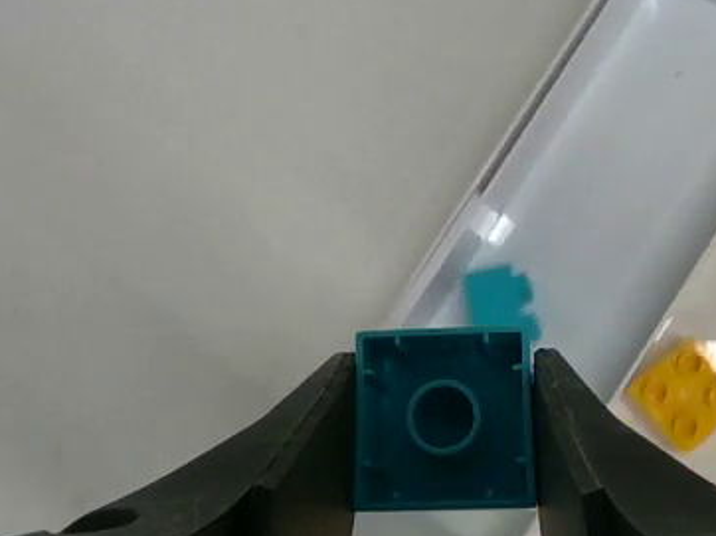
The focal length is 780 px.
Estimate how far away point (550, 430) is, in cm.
10.8
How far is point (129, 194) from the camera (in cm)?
36.6
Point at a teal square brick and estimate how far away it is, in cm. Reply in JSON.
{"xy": [444, 424], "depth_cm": 14.4}
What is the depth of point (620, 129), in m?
0.322
